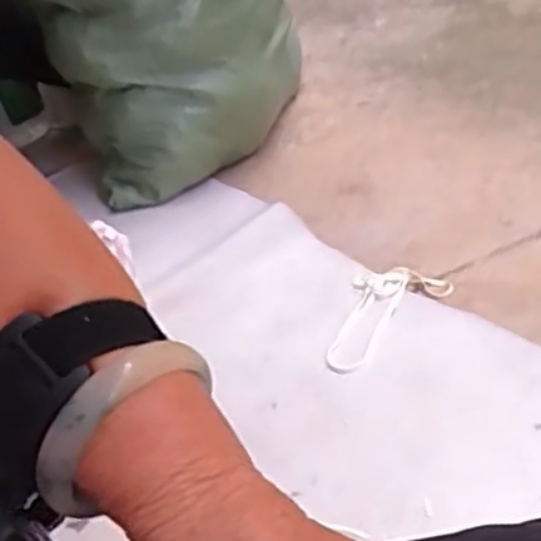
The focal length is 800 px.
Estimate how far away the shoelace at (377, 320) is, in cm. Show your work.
Opposite edges: (331, 371), (443, 278)
Physical span ≈ 21.0 cm
Span in pixels = √((443 − 331)² + (371 − 278)²) = 146 px
Distance = focal length × physical span ÷ span in pixels = 800 × 21.0 ÷ 146 = 115.1 cm
